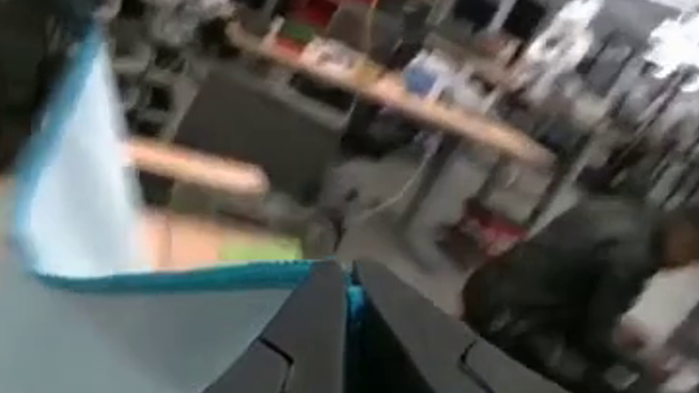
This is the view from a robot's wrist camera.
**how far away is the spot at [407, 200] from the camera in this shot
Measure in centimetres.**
Depth: 362.4 cm.

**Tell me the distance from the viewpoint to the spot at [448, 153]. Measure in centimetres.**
It's 348.1 cm away.

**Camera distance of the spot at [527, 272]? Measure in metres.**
Close to 2.239 m.

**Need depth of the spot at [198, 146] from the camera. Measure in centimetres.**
It's roughly 219.3 cm from the lens.

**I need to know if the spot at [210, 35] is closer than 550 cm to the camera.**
yes

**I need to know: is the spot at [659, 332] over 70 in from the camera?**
yes

